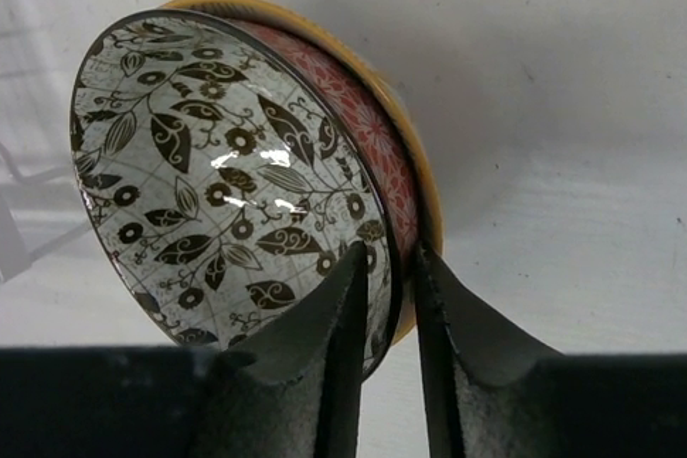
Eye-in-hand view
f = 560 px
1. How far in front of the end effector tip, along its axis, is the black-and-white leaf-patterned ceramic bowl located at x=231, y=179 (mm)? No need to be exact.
That'd be 39 mm.
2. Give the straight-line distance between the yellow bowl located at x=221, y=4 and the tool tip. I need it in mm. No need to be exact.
It measures 76 mm.
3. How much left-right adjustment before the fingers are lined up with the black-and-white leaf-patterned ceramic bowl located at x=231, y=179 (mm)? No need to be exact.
From here, 56 mm left.
